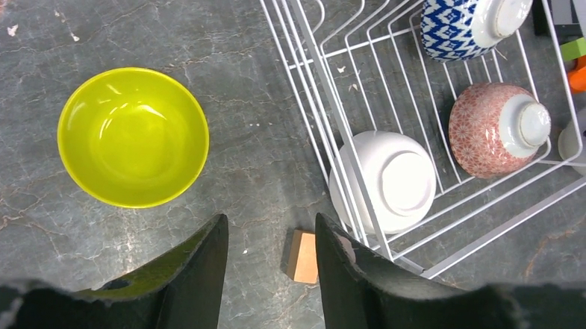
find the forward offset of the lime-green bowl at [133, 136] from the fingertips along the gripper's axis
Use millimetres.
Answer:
Around 139 mm to go.
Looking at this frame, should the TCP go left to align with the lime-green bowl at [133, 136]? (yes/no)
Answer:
yes
